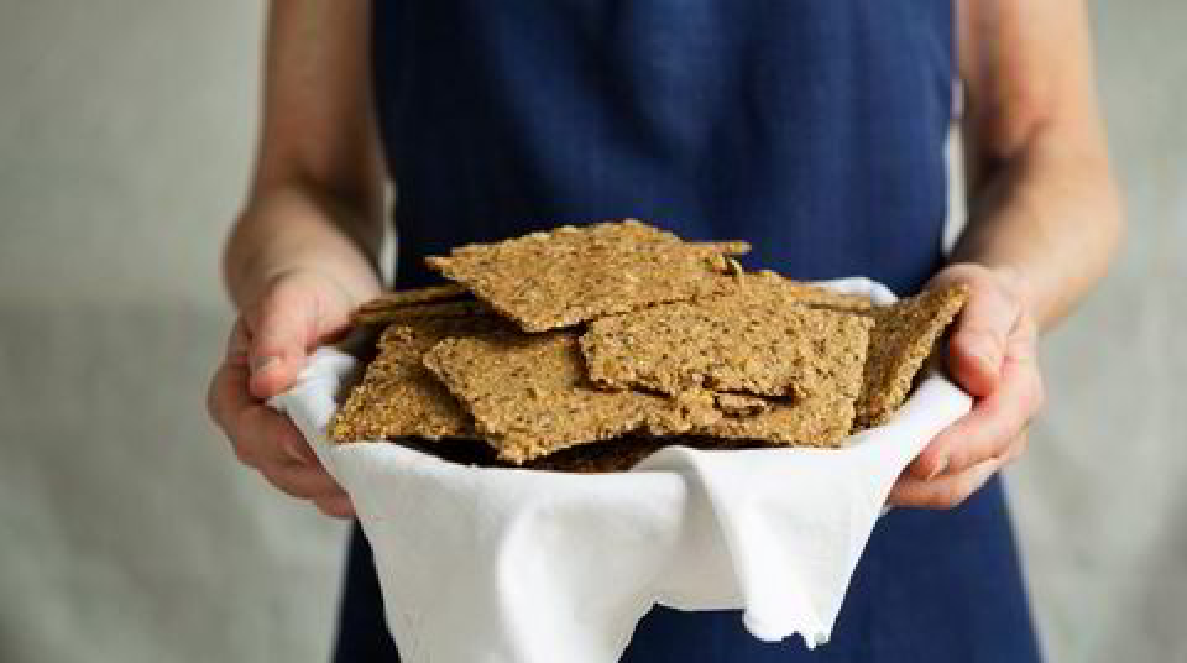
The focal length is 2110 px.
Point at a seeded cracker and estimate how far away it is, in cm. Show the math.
Pixel: (587, 273)
Endpoints: (433, 268), (748, 251)
Size in pixels = √((748 - 433)² + (268 - 251)²) = 315 px
Actual size ≈ 12.4 cm
Depth = focal length × actual size / size in pixels = 2110 × 12.4 / 315 = 83.1 cm
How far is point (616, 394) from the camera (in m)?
0.753
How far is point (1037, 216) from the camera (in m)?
0.984
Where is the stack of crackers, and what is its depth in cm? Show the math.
Pixel: (629, 355)
Endpoints: (367, 369), (940, 335)
Size in pixels = √((940 - 367)² + (369 - 335)²) = 574 px
Actual size ≈ 21.4 cm
Depth = focal length × actual size / size in pixels = 2110 × 21.4 / 574 = 78.7 cm
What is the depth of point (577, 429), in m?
0.730
